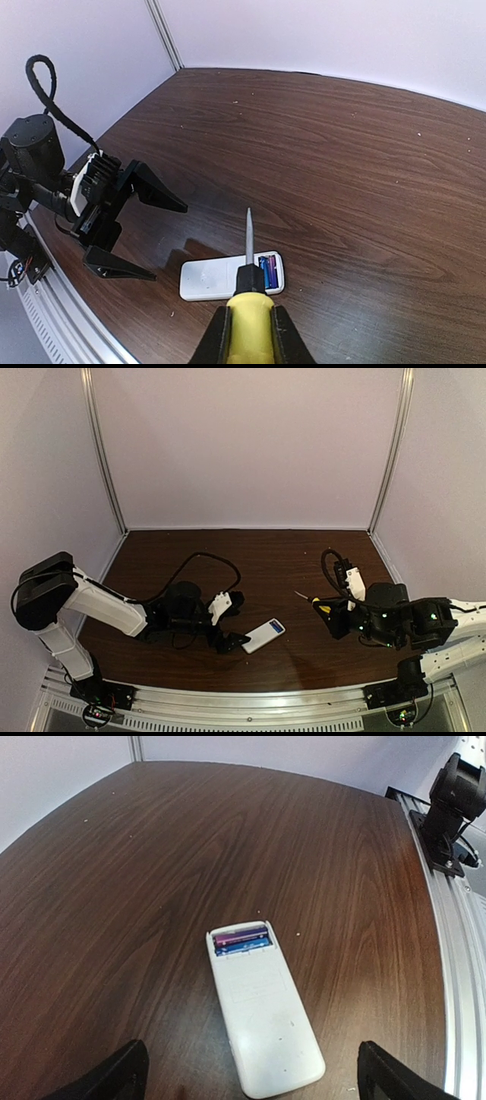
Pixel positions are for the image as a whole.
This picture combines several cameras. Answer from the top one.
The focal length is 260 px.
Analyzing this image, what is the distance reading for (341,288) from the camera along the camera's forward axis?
27.6cm

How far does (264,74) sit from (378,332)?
2.128ft

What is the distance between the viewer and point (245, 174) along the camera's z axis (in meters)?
0.44

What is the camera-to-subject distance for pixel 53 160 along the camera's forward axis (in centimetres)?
22.7

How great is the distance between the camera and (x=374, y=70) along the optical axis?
1.765ft

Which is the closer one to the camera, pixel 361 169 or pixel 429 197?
pixel 429 197

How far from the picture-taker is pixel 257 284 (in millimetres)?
98

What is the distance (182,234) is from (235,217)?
88 millimetres

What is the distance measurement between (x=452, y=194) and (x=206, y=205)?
39.9 centimetres

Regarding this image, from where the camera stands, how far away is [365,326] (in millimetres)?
238

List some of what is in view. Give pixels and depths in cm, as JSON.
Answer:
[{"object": "remote", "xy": [221, 276], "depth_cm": 30.5}, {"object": "yellow-handled screwdriver", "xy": [251, 319], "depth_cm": 7.9}]

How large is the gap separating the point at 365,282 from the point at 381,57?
1.656ft

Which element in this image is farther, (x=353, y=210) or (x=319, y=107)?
(x=319, y=107)

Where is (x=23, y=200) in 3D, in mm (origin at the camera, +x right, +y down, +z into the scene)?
(-286, 25, 242)

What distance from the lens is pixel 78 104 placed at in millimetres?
619

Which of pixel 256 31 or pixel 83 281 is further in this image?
pixel 256 31

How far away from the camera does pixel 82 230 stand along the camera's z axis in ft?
0.77

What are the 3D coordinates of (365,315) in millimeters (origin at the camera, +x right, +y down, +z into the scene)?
(137, 156, 247)
